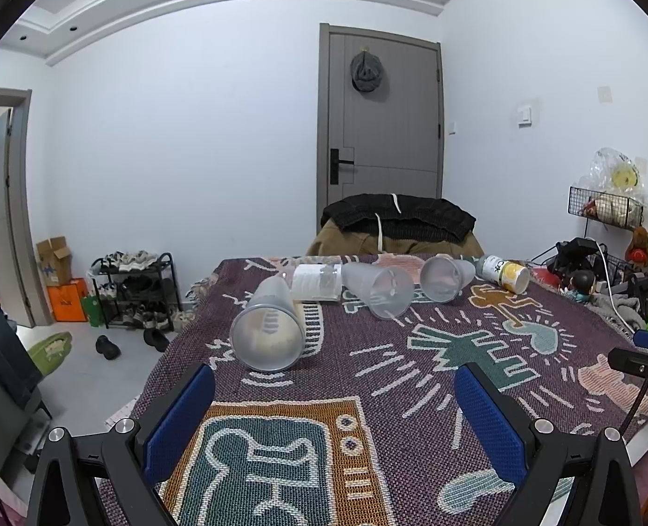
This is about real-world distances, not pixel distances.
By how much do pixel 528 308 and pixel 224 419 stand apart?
1.850ft

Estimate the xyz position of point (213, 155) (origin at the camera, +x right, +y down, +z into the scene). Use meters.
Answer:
(-0.721, -0.711, 1.686)

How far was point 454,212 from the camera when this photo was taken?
84.4 centimetres

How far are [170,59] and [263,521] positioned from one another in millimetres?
2308

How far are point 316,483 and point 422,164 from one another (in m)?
2.02

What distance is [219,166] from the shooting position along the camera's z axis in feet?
5.62

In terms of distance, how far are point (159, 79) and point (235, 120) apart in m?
0.71

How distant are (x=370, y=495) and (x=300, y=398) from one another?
0.13 m

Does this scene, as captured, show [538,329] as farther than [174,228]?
No

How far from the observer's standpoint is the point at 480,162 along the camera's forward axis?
4.654ft

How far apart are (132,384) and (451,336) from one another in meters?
1.59

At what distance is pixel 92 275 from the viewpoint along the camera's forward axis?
149.7cm

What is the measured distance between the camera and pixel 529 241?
3.553 feet

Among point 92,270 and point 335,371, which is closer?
point 335,371

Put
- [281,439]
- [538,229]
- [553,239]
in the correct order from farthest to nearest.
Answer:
[538,229], [553,239], [281,439]

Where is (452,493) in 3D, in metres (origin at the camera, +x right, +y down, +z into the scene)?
(0.103, 0.184, 0.157)

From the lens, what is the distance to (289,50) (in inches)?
60.00

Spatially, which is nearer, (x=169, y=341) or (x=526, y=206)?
(x=526, y=206)

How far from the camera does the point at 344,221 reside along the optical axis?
872 millimetres

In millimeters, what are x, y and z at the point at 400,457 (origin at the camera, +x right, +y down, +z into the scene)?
(66, 169, 202)

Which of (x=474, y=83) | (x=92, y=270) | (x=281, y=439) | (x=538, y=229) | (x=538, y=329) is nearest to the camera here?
(x=281, y=439)

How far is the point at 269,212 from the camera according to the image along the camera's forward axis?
6.054 feet

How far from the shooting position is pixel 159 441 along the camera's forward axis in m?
0.06
